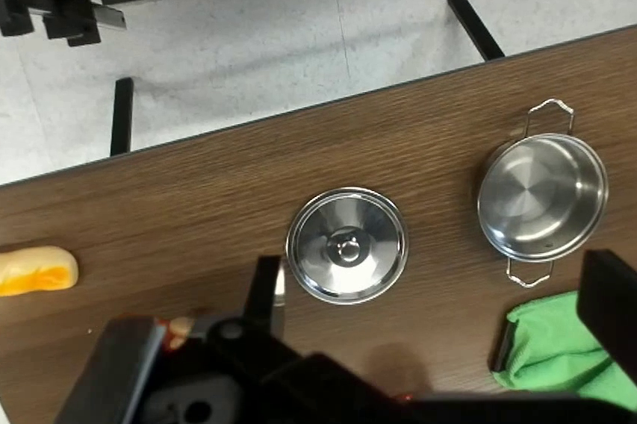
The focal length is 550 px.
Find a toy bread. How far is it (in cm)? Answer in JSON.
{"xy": [6, 273], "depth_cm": 41.4}
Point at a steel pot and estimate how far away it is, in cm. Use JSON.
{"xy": [543, 198], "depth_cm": 44.6}
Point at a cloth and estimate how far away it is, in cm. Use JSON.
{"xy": [554, 340], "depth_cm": 47.9}
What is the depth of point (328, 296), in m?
0.452
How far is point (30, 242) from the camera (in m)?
0.433
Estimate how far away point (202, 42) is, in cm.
108.4
